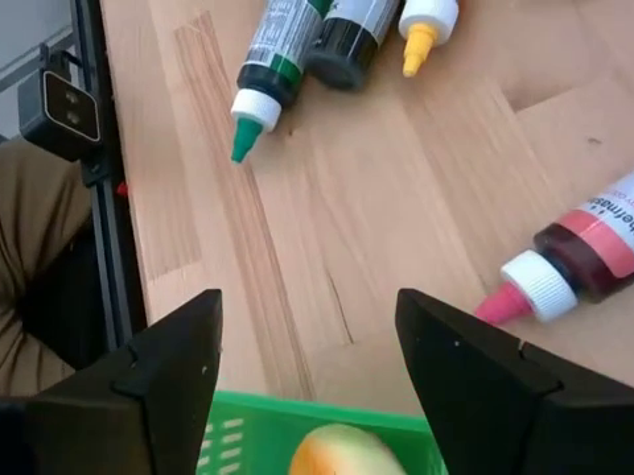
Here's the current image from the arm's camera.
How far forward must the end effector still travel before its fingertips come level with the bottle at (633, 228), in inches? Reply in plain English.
Measured along the approach axis, the fingertips are short of the bottle at (633, 228) by 1.8 in.
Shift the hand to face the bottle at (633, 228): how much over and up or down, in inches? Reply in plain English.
For a straight-on approach to the bottle at (633, 228), shift the end effector 4.6 in right and 0.2 in up.
